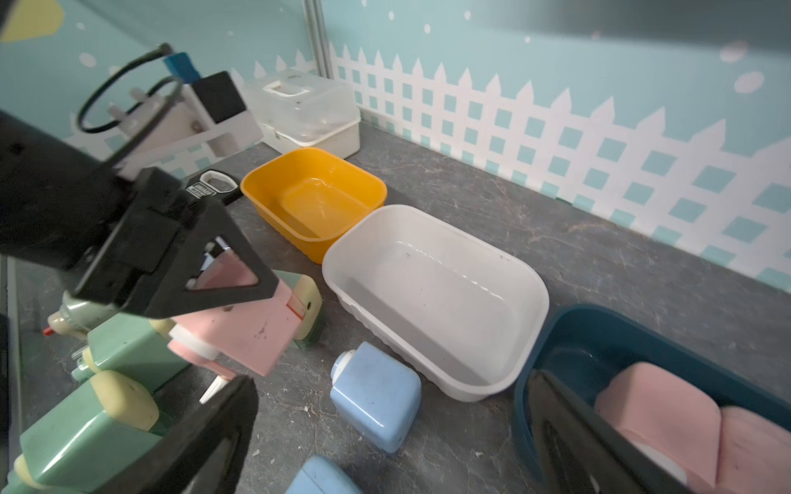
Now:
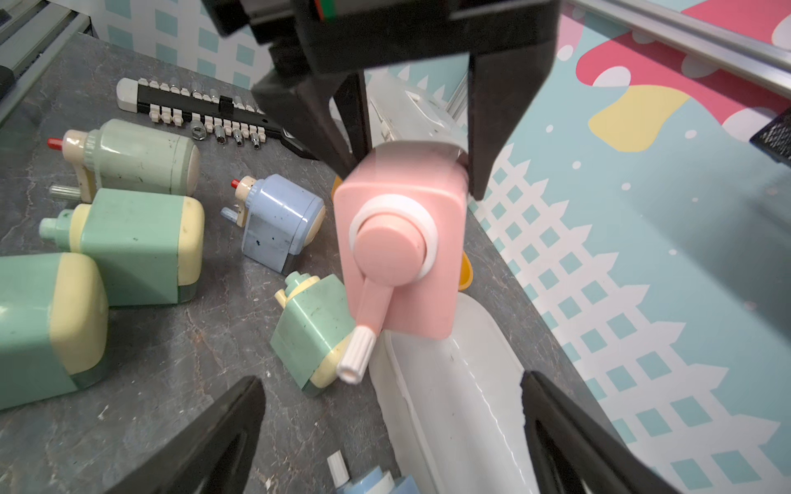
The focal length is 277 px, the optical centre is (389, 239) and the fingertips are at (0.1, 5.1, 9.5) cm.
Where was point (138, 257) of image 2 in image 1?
[137, 350]
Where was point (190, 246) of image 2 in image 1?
[161, 322]
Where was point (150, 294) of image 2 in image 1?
[169, 365]
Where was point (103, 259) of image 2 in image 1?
[118, 366]
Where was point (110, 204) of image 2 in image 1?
[98, 336]
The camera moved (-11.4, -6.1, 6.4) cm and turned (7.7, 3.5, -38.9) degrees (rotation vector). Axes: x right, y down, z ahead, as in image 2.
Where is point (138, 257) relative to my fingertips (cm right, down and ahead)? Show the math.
Same point in image 1: (137, 350)
Lens distortion: small, but non-square pixels can throw off triangulation
Depth by eye ~ 19.0 cm
Right of the camera = (x - centre x) * depth / focal length = (138 - 389) * 19.0 / 277 = -17.2 cm
Down from the camera = (y - centre y) * depth / focal length = (257 - 239) * 19.0 / 277 = 1.2 cm
From the fingertips = (right, down, depth) - fingertips = (-17.2, 1.2, 19.0) - (0.1, 5.1, 9.5) = (-17.3, -3.9, 9.5) cm
Would closing now pinch that exact spot? no
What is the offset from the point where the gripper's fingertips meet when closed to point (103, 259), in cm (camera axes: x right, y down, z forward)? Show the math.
Same point in image 1: (118, 366)
Lens distortion: small, but non-square pixels can throw off triangulation
Depth by eye ~ 18.2 cm
Right of the camera ~ -18.9 cm
Down from the camera ~ 1.2 cm
From the fingertips = (right, down, depth) - fingertips = (-18.9, 1.2, 18.2) - (0.1, 5.1, 9.5) = (-19.0, -3.9, 8.7) cm
Would closing now pinch that exact spot? no
